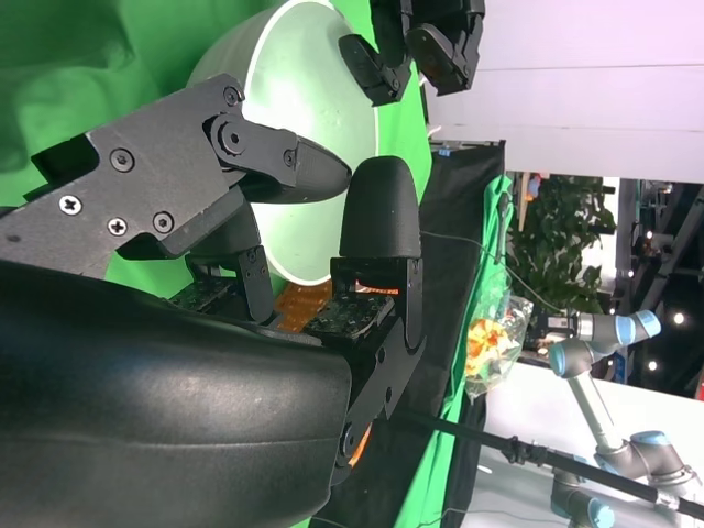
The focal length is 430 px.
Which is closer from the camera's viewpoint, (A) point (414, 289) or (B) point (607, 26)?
(A) point (414, 289)

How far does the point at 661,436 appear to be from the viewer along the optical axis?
1461 millimetres

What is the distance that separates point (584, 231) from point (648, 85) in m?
2.465

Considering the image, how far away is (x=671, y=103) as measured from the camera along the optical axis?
223.0 centimetres

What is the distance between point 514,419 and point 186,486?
2041 millimetres

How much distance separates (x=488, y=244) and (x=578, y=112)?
1.819m

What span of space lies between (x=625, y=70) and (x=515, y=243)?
253.9 centimetres

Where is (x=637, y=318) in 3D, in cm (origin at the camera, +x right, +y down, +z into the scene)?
(77.0, 15.2, 116.2)

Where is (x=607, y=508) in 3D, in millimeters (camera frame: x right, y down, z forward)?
(716, 700, 1206)

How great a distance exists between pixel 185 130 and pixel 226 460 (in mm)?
74

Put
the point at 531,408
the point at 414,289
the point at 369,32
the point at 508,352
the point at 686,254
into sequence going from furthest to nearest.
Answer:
the point at 686,254
the point at 531,408
the point at 508,352
the point at 369,32
the point at 414,289

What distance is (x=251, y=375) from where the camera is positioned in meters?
0.080

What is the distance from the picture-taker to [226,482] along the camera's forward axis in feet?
0.247

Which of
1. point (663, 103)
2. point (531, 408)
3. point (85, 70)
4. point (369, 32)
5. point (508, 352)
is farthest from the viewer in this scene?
point (663, 103)

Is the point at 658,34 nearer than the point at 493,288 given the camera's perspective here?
No

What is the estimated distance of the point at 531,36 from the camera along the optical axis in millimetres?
2194

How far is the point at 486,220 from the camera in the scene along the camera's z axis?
114.6 cm

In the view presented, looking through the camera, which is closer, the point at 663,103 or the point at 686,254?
the point at 663,103

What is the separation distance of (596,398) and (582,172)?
1869 mm

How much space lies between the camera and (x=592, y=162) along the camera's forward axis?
2.751 meters

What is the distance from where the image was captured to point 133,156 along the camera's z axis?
0.091 metres

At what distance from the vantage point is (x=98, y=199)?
3.33 inches

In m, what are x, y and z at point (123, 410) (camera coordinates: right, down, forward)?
(-0.035, 0.022, 0.063)
